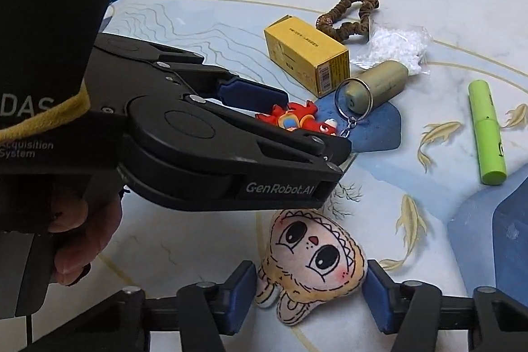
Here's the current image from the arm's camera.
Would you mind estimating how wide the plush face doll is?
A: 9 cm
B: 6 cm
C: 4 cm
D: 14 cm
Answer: C
